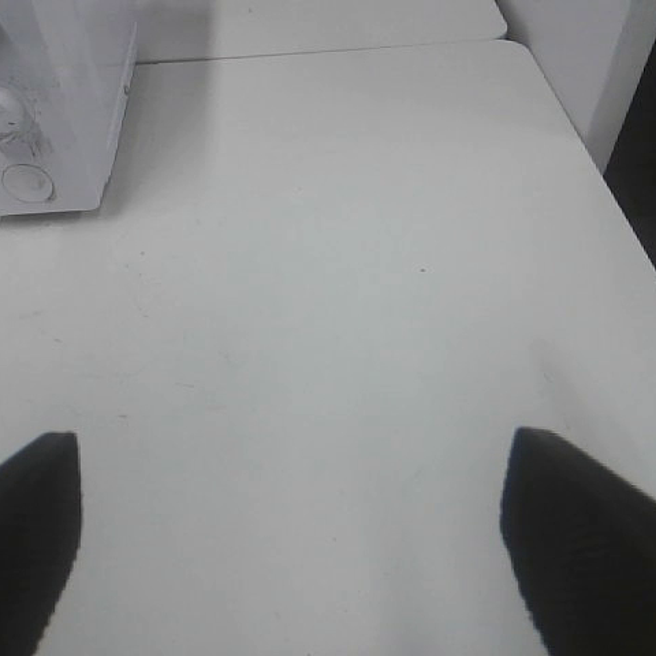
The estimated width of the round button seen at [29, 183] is 3.6 centimetres.
